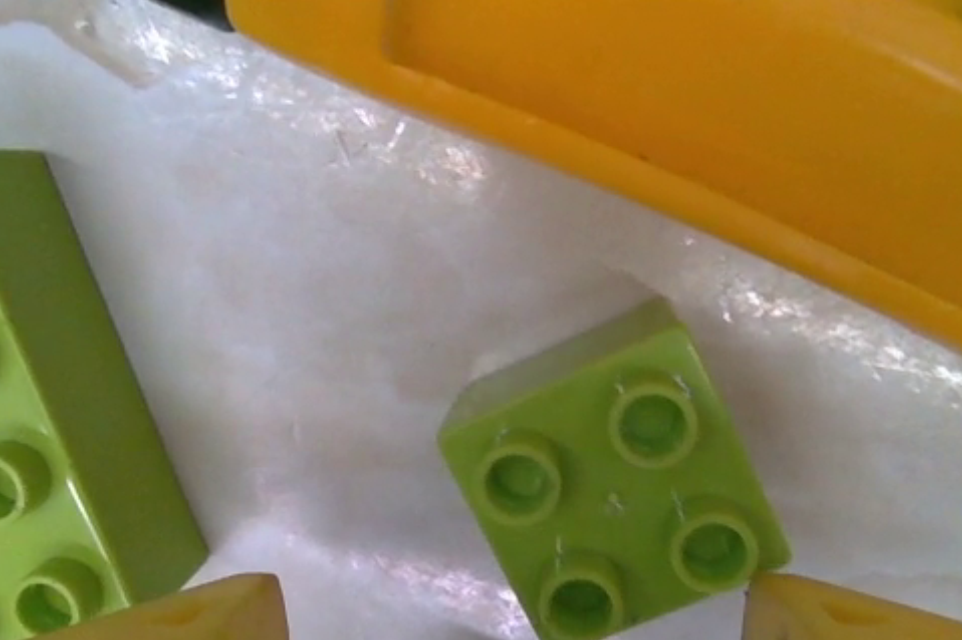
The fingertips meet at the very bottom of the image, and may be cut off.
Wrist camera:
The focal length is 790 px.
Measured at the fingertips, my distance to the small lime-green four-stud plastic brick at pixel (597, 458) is 22 millimeters.
